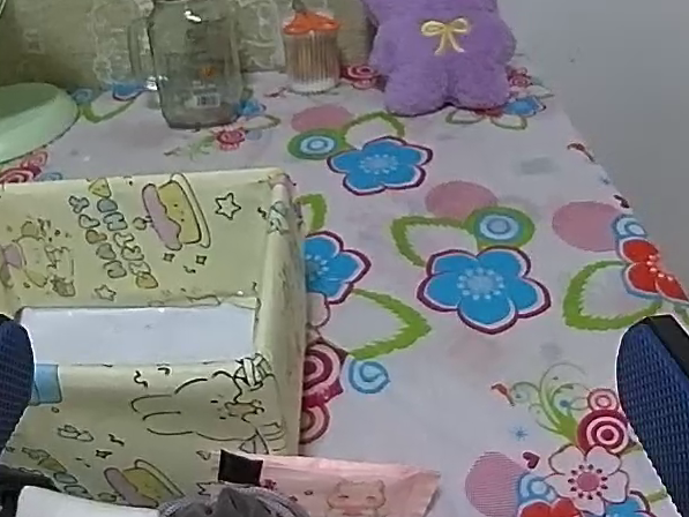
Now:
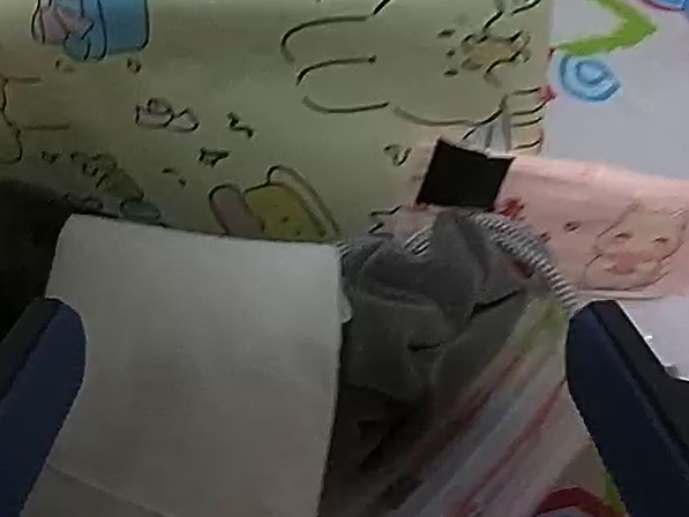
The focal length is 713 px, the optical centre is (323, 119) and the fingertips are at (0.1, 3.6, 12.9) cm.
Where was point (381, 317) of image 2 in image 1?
out of view
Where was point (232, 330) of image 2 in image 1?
out of view
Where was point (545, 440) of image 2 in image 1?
out of view
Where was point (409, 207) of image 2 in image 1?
[214, 481]
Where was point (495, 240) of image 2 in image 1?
[257, 502]
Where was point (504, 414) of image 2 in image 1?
out of view
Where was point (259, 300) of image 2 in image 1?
out of view
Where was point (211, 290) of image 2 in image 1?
out of view
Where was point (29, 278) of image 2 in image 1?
out of view
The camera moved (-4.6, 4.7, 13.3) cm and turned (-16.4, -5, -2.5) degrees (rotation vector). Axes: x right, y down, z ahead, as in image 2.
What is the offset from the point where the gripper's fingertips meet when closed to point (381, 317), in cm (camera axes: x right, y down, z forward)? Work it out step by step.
Same point in image 1: out of view, so can't triangulate
Estimated depth ≈ 13.1 cm
Right of the camera ≈ 1.1 cm
Down from the camera ≈ 3.8 cm
From the fingertips = (right, down, depth) - fingertips = (1.1, 3.8, 13.1) - (0.1, 3.6, 12.9) = (1.0, 0.2, 0.2) cm
Between the fingers? yes
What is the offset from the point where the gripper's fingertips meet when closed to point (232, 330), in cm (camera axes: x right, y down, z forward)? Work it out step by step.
Same point in image 1: out of view, so can't triangulate
Estimated depth ≈ 12.0 cm
Right of the camera ≈ -1.6 cm
Down from the camera ≈ 3.7 cm
From the fingertips = (right, down, depth) - fingertips = (-1.6, 3.7, 12.0) - (0.1, 3.6, 12.9) = (-1.7, 0.1, -0.9) cm
Between the fingers? yes
